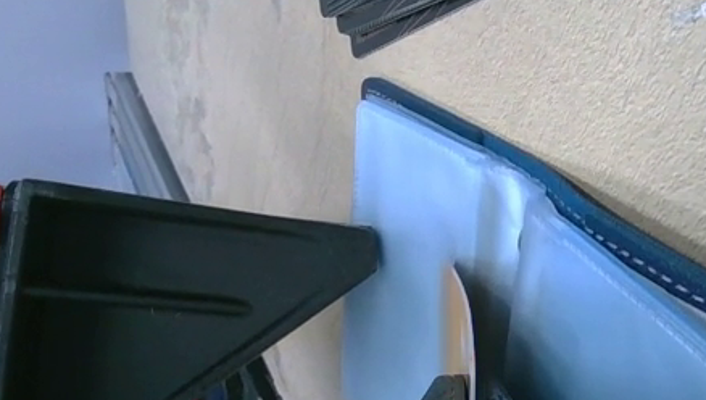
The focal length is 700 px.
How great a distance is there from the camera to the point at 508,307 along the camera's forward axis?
140 millimetres

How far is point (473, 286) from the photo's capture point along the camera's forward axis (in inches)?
5.97

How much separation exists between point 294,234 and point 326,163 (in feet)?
0.197

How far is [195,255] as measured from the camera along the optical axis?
0.179m

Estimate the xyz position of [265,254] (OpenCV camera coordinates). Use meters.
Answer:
(-0.021, 0.014, 0.182)

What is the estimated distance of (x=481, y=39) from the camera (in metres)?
0.149

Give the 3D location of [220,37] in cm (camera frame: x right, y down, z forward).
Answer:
(-5.8, -7.2, 34.2)

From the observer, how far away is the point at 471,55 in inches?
6.03

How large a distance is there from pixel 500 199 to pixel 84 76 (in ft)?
1.986

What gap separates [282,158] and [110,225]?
0.113m

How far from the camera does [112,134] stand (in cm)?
70.7

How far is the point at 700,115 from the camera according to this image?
9.8 cm

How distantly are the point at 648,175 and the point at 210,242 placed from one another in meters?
0.110

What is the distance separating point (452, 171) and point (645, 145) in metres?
0.052

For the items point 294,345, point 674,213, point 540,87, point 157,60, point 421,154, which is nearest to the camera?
point 674,213

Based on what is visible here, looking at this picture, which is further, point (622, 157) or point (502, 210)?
point (502, 210)

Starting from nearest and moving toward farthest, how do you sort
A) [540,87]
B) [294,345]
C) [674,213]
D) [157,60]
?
[674,213] → [540,87] → [294,345] → [157,60]

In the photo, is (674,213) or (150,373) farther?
(150,373)

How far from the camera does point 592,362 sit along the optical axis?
0.117m

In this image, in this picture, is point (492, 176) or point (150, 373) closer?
point (492, 176)

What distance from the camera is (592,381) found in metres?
0.117

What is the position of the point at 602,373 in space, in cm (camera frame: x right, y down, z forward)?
(4.3, 3.0, 11.5)

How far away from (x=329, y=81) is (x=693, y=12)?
0.142 meters
